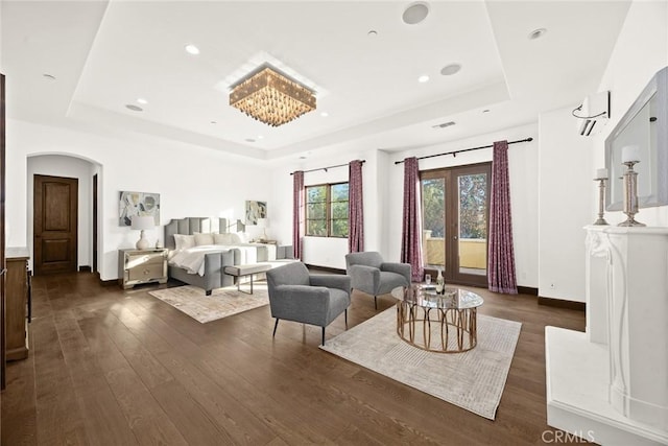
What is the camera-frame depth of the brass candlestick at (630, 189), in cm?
162.0
